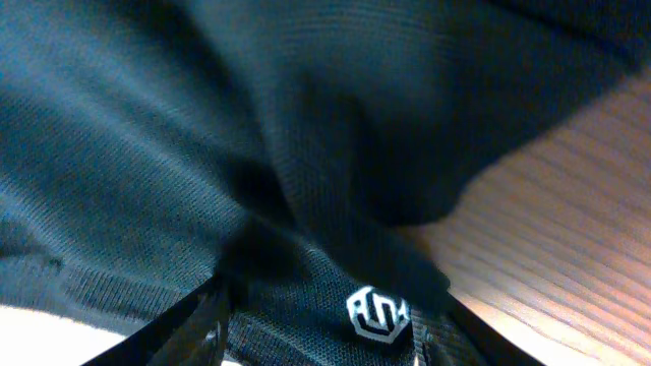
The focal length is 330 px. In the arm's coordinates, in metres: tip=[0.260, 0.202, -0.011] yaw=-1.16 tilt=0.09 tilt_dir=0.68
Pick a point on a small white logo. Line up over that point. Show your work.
Small white logo: at (373, 312)
Going straight down, the gripper lands at: (321, 302)
Offset right in the picture: about 0.015 m
Offset up in the picture: about -0.001 m
Picture right, in the arm's axes = (cos(yaw), sin(yaw)) = (cos(-1.16), sin(-1.16)) = (0.399, -0.917)
Picture up, in the arm's axes = (-sin(yaw), cos(yaw)) = (0.917, 0.399)
Move = offset right * picture right + offset up * picture up = 0.015 * (0.399, -0.917) + (-0.001) * (0.917, 0.399) = (0.005, -0.014) m
New position = tip + move = (0.260, 0.202) + (0.005, -0.014) = (0.265, 0.188) m
Length of the move = sqrt(0.005^2 + (-0.014)^2) = 0.015 m
Already lined up (within 0.02 m)? 0.015 < 0.02, so yes
